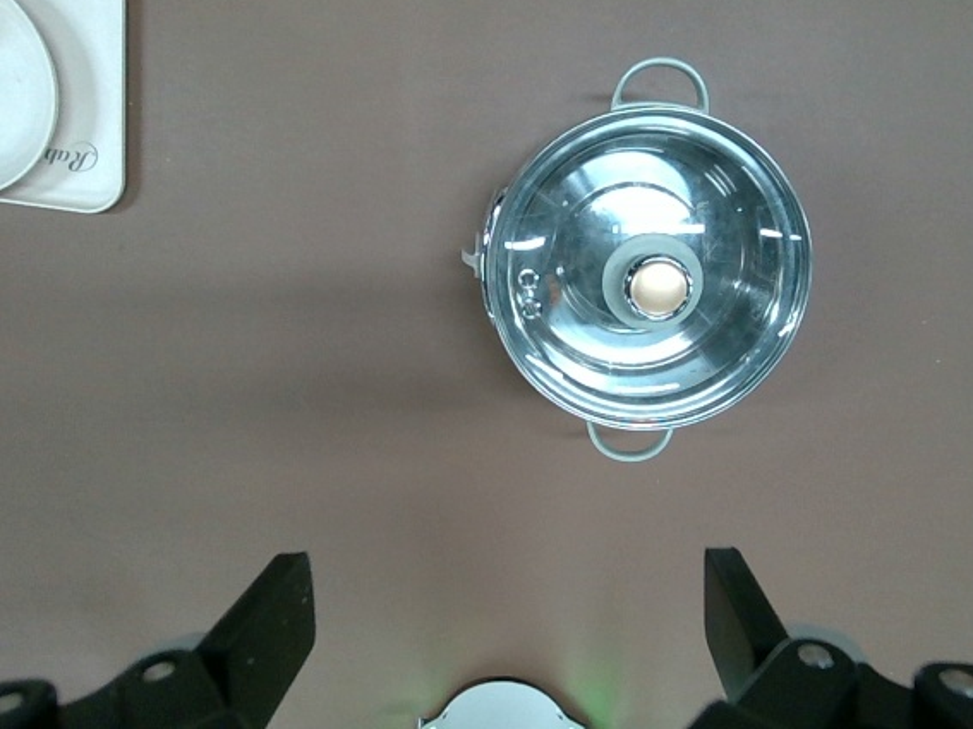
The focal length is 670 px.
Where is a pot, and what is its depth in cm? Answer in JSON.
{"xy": [642, 258], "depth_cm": 45.3}
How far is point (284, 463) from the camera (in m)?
0.662
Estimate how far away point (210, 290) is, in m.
0.625
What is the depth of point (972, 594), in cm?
69.4
